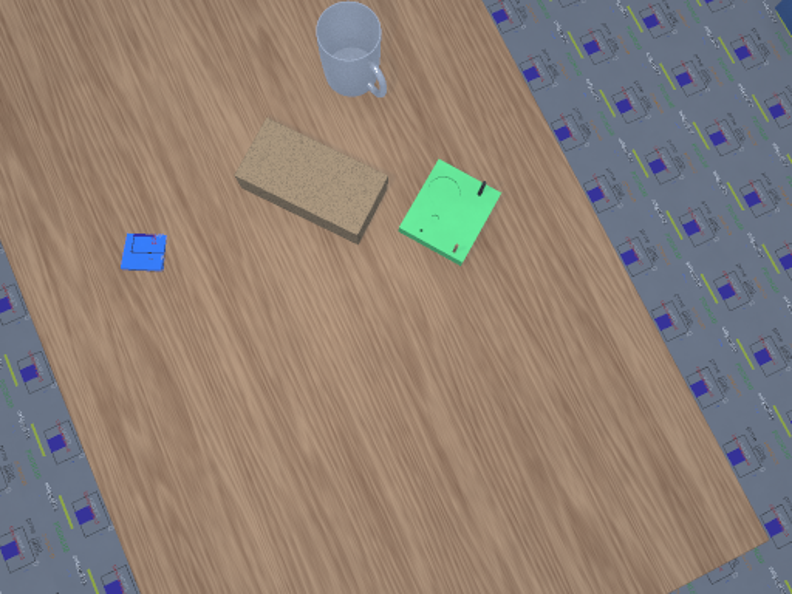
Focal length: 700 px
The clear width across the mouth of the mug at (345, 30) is 8.7 cm.
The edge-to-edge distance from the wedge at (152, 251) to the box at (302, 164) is 12.9 cm.
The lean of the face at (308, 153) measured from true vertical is 90°.
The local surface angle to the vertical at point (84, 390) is 90°.
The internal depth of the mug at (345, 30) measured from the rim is 11.4 cm.
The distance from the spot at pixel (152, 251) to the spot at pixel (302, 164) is 25.5 cm.
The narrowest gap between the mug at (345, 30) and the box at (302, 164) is 9.9 cm.
